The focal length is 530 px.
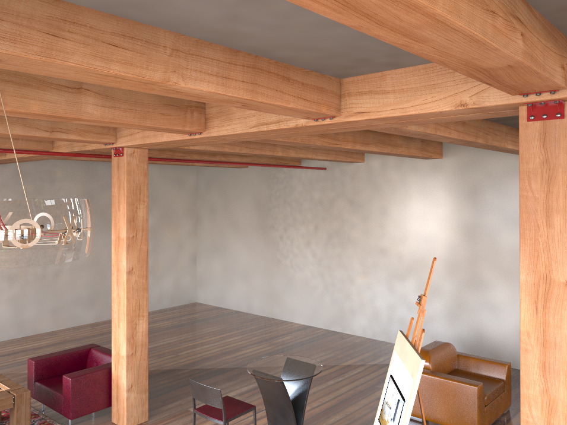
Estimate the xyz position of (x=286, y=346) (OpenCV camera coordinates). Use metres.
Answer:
(0.05, 2.25, 8.95)

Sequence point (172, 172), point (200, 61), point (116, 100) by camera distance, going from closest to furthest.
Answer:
point (200, 61) → point (116, 100) → point (172, 172)

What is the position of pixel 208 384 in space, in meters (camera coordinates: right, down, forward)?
(-1.01, 2.31, 7.20)

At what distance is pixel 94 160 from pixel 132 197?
329 centimetres

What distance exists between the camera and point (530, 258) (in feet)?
9.92

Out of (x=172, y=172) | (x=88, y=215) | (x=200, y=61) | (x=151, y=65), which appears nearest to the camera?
(x=88, y=215)

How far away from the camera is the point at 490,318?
801cm

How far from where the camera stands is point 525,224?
3033 mm

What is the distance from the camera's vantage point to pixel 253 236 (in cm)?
1127

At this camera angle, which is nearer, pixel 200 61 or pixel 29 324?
pixel 200 61

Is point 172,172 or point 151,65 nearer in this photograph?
point 151,65

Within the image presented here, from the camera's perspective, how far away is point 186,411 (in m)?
6.32

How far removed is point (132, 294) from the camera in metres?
5.86

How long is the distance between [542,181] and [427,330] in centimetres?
616

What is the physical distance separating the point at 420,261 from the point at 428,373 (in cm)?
304

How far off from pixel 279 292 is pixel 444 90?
8.04 metres

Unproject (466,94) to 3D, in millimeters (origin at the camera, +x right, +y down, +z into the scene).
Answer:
(1094, -705, 3116)

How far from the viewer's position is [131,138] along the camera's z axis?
5460 mm

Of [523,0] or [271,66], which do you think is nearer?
[523,0]

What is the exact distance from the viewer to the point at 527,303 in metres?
3.05

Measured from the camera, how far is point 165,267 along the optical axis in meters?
11.9

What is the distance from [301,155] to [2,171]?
5338mm

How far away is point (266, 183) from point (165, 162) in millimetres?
2244
